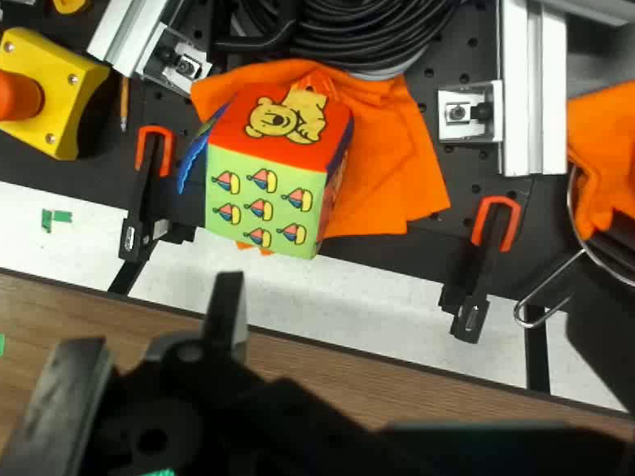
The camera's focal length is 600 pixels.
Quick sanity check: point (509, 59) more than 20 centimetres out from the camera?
Yes.
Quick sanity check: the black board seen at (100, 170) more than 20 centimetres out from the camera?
Yes.
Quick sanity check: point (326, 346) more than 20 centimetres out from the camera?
Yes.
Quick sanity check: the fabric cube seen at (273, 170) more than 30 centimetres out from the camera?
Yes.
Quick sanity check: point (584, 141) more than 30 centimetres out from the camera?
Yes.
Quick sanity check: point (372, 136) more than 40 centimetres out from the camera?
Yes.
